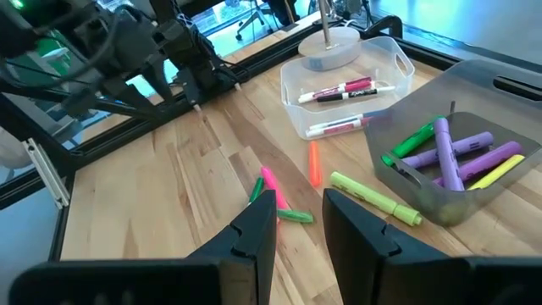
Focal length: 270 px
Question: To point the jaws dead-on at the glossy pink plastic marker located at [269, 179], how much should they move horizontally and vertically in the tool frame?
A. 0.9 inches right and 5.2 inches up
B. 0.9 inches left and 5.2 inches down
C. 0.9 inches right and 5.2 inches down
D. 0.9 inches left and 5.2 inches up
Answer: B. 0.9 inches left and 5.2 inches down

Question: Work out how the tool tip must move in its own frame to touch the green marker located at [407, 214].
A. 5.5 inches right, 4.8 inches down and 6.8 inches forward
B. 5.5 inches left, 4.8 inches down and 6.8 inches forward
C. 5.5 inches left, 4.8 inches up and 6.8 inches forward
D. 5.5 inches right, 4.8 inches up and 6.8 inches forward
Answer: A. 5.5 inches right, 4.8 inches down and 6.8 inches forward

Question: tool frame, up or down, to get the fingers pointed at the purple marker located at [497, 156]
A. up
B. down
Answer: B. down

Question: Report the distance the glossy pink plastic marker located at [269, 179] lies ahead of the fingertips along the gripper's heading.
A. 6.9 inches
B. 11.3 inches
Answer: B. 11.3 inches

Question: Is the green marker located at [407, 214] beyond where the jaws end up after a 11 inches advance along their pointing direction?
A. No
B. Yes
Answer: A. No

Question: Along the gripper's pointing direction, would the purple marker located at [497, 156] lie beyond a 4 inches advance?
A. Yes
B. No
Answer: A. Yes

